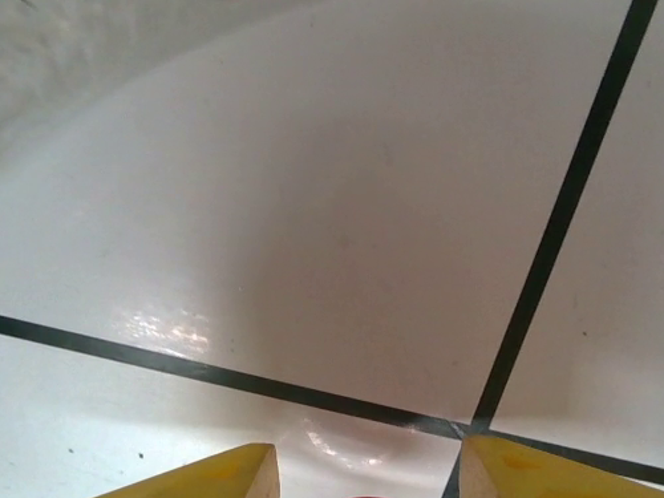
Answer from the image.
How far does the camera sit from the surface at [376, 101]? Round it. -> 9 centimeters
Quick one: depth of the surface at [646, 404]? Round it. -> 10 centimeters
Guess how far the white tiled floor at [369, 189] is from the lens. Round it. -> 9 centimeters
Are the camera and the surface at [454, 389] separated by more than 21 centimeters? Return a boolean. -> False
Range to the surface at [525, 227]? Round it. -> 9 centimeters
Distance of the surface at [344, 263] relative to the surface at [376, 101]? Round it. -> 3 centimeters
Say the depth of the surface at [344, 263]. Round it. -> 9 centimeters
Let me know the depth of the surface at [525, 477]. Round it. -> 7 centimeters
